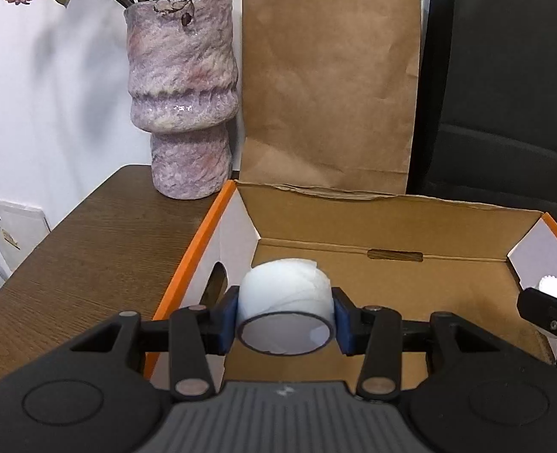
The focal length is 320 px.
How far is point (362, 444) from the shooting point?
0.043 meters

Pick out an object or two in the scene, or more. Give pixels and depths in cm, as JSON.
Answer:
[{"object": "open cardboard box", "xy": [374, 225], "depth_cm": 29.1}, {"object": "white tape roll", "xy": [285, 302], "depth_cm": 11.8}, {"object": "brown paper bag", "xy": [330, 84], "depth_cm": 31.9}, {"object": "mottled vase", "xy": [182, 101], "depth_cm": 30.6}]

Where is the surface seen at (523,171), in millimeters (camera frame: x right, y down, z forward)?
(274, -59, 276)

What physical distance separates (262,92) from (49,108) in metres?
0.455

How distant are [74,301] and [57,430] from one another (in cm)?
26.1

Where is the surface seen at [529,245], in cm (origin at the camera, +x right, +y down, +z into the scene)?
(26.6, 2.3, 26.0)

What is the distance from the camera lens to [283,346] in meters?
0.134

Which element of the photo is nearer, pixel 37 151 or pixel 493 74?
pixel 493 74

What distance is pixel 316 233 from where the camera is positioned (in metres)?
0.306

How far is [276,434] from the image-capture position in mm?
47

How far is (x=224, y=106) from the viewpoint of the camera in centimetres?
33.3

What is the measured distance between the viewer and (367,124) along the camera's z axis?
328 millimetres

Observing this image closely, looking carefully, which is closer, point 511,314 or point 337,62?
point 511,314

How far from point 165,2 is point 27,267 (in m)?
0.319

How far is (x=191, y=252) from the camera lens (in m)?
0.201

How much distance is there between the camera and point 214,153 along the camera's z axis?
0.375 m

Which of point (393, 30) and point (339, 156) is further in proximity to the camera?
point (339, 156)

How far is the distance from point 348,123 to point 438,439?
0.332 meters
